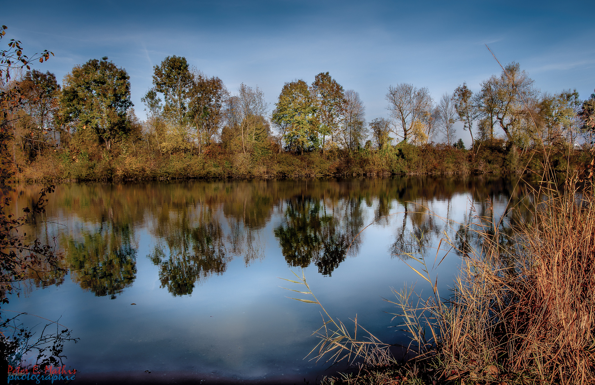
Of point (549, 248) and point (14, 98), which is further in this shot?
point (14, 98)

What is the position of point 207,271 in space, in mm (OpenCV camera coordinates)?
(-1750, 1532, 6371)

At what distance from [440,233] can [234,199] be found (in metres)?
10.8

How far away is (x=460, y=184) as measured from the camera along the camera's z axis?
2394 centimetres

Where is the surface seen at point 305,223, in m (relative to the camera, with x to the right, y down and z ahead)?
(0.27, 1.01, 10.70)

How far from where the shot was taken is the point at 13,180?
4430mm

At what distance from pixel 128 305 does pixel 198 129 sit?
110 ft

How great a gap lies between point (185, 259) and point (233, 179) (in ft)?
89.1

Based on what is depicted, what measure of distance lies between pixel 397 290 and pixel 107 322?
423cm

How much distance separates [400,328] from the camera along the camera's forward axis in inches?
159

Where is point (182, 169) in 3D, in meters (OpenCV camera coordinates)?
(-12.04, -2.40, 34.22)

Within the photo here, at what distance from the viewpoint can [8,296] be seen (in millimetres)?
5160

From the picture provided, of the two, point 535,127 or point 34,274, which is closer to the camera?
point 535,127

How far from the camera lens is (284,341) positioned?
12.8 feet

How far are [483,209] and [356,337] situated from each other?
1028 centimetres

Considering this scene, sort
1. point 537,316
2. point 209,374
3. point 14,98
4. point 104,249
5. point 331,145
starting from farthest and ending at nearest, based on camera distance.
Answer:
point 331,145 → point 104,249 → point 14,98 → point 209,374 → point 537,316

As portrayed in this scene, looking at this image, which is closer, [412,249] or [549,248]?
[549,248]

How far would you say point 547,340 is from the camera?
2559mm

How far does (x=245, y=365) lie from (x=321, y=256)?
3846mm

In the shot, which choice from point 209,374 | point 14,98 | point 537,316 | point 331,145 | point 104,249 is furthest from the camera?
point 331,145

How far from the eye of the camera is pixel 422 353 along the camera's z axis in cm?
278

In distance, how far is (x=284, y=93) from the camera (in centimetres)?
3759

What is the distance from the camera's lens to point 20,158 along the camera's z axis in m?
5.84
